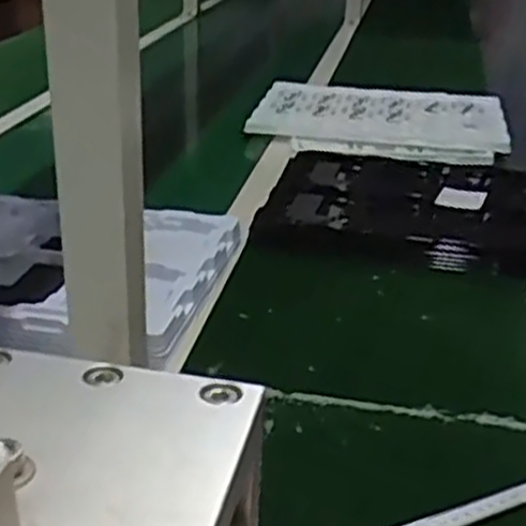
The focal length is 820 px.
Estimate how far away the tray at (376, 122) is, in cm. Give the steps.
Opposite edges: (244, 124), (511, 141)
Real size ≈ 42.4 cm
Size in the image = √((511 - 244)² + (141 - 124)²) = 268 px
Depth = focal length × real size / size in the image = 820 × 42.4 / 268 = 129.7 cm
